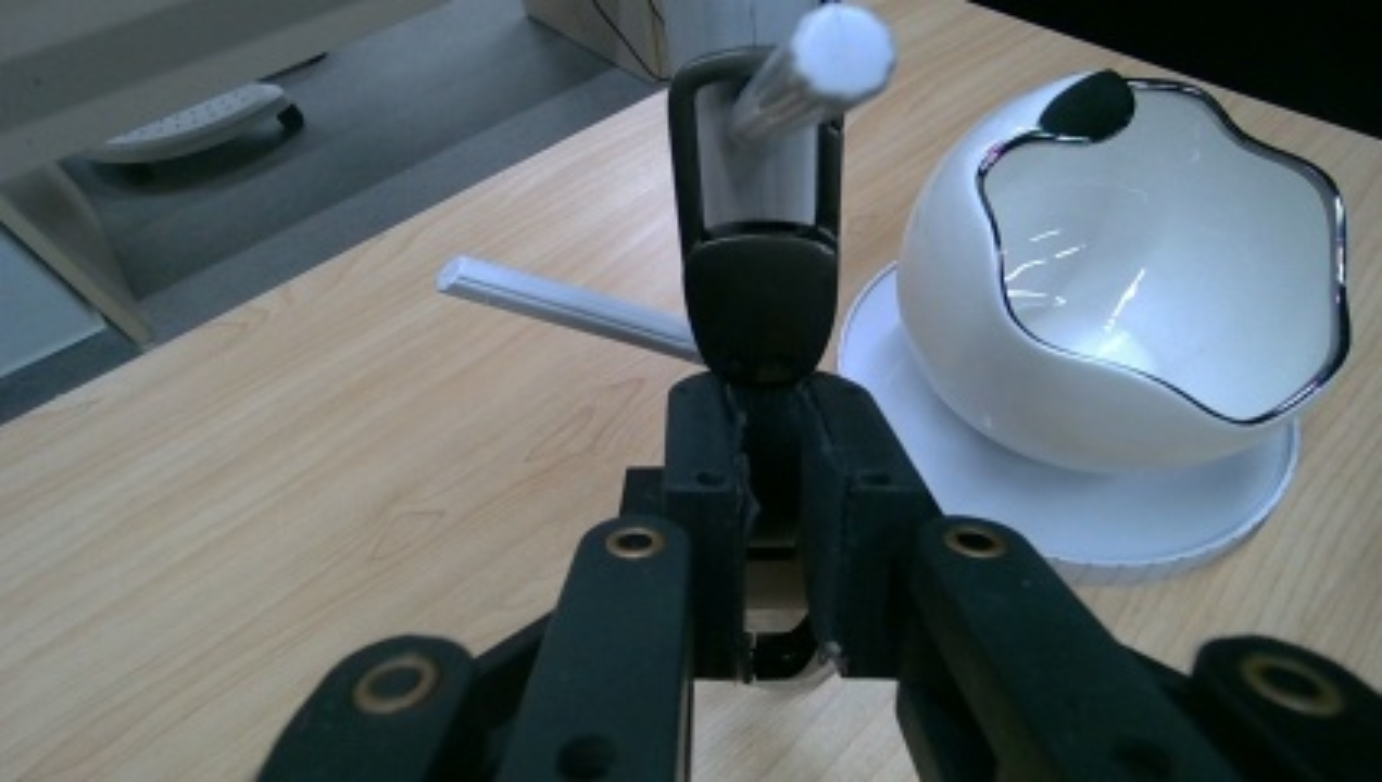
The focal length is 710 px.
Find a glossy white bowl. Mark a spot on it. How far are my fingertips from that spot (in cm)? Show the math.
Where the fingertips would meet: at (751, 438), depth ~ 11.4 cm
Glossy white bowl: at (1126, 307), depth ~ 27.2 cm
Ahead = object depth - fingertip depth = 27.2 - 11.4 = 15.8 cm
Right of the fingertips ~ 15.8 cm
Down from the fingertips ~ -4.0 cm
Total distance = sqrt(ahead**2 + right**2 + down**2) = sqrt(15.8**2 + 15.8**2 + (-4.0)**2) = 22.7 cm
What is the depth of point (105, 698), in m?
0.246
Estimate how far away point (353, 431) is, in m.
0.308
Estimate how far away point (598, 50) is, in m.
1.639
